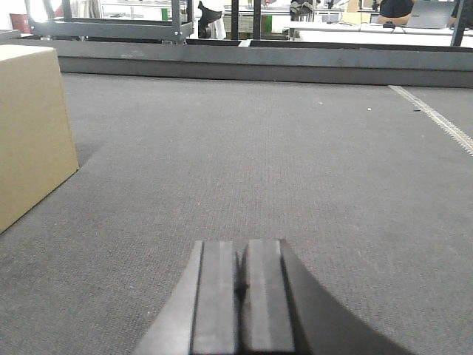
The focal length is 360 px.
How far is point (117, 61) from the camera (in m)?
0.949
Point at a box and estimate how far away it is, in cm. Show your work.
Position in the image: (29, 126)
Edge pixels: (39, 46), (39, 201)
Span in pixels = 201 - 46 = 155 px
Physical span ≈ 16.6 cm
Depth = focal length * physical span / span in pixels = 360 * 16.6 / 155 = 38.6 cm
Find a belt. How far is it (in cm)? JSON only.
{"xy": [295, 163], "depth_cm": 49.7}
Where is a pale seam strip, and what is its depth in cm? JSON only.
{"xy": [436, 118], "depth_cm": 67.1}
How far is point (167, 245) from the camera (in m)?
0.338
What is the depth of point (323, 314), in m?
0.075
